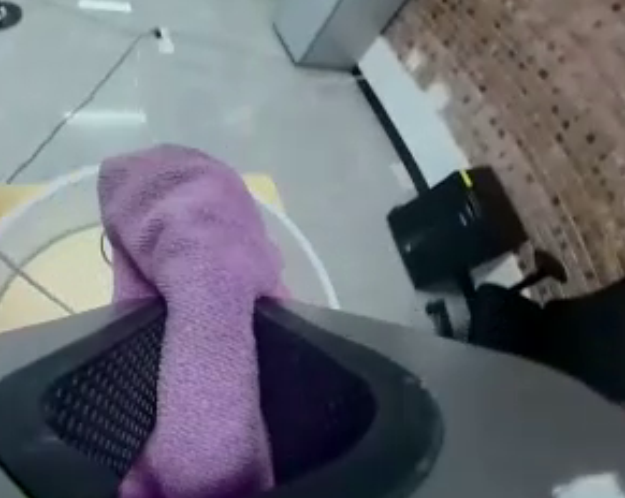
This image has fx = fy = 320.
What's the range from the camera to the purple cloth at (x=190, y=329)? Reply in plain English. The purple cloth at (x=190, y=329) sits about 0.3 feet away.
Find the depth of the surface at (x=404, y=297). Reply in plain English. 5.6 feet from the camera.
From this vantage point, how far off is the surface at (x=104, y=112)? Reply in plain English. Approximately 3.7 feet.
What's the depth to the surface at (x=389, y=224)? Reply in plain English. Estimated at 6.0 feet.
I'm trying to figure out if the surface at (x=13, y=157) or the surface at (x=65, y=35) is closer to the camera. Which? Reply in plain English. I'd say the surface at (x=13, y=157).
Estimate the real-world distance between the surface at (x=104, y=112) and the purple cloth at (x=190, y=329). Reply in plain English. 4.9 feet
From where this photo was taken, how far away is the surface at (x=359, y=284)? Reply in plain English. Looks like 5.2 feet.
